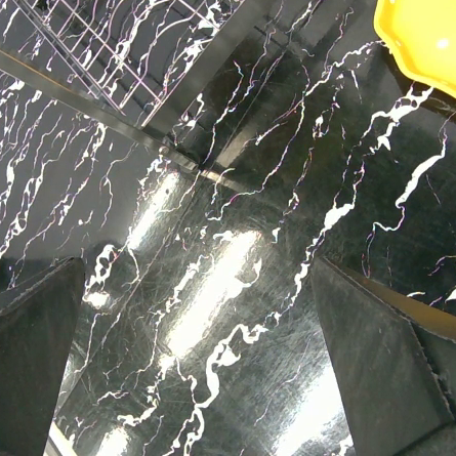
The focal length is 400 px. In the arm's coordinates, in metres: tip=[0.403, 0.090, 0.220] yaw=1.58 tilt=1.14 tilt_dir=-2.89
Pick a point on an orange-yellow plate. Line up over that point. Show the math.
Orange-yellow plate: pixel (449, 21)
Going straight down, the gripper lands at: (317, 284)
Error right in the image ~ 0.117 m
Error up in the image ~ 0.195 m
Image right, in the arm's axes = (cos(yaw), sin(yaw)) = (cos(1.58), sin(1.58)) = (-0.009, 1.000)
Image up, in the arm's axes = (-sin(yaw), cos(yaw)) = (-1.000, -0.009)
Move = error right * image right + error up * image up = 0.117 * (-0.009, 1.000) + 0.195 * (-1.000, -0.009) = (-0.196, 0.115) m
New position = tip + move = (0.403, 0.090) + (-0.196, 0.115) = (0.207, 0.205) m
Length of the move = sqrt((-0.196)**2 + 0.115**2) = 0.227 m
Lined up to begin with (within 0.02 m)? 0.227 >= 0.02, so no
